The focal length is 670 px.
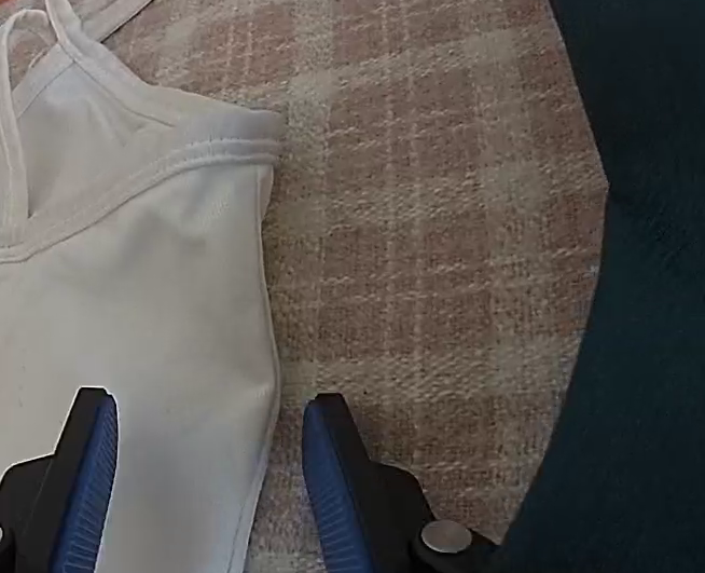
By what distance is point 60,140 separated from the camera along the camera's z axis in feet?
0.59

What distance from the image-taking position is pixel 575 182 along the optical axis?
0.13 m

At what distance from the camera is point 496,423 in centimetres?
11.3

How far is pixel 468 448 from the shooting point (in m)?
0.11

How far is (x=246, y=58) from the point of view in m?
0.17

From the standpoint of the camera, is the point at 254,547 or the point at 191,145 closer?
the point at 254,547

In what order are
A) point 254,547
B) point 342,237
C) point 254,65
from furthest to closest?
point 254,65, point 342,237, point 254,547

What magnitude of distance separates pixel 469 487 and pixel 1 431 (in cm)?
11.1

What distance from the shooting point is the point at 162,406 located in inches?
5.24

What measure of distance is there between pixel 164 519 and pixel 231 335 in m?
0.04

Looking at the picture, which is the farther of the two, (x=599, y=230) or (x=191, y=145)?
(x=191, y=145)

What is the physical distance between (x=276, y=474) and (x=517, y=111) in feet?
0.29

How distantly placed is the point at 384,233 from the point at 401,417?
38 millimetres

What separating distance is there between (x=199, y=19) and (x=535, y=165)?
11.8 cm

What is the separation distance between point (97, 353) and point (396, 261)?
7.1 cm

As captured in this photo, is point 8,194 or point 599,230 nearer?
point 599,230

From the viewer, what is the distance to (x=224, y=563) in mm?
116

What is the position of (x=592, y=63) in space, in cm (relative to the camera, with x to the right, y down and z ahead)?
(3.1, -2.7, 7.6)

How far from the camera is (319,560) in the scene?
11.3 centimetres

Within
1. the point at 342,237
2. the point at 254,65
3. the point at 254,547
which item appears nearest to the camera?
the point at 254,547

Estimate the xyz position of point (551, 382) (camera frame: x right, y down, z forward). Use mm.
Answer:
(35, 17, 113)

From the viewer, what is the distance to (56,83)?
18.6 cm

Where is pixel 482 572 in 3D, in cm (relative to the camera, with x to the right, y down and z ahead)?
(1.7, 3.5, 7.6)
